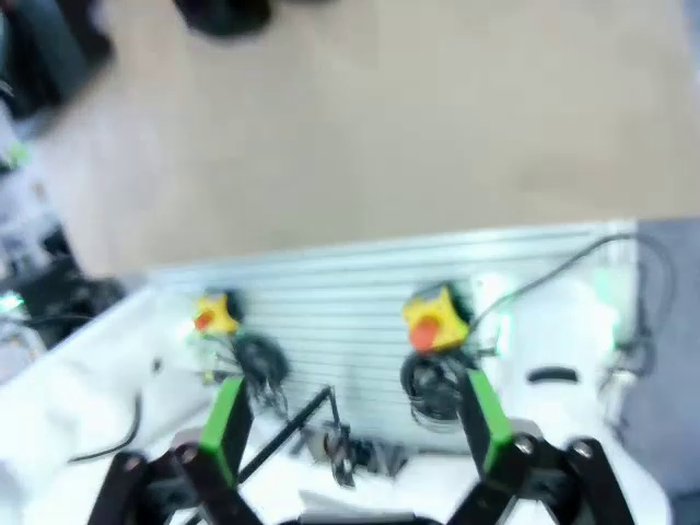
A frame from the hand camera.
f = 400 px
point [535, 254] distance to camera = 50.3 cm
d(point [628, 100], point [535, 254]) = 26.8 cm
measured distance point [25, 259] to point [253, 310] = 376.8 cm
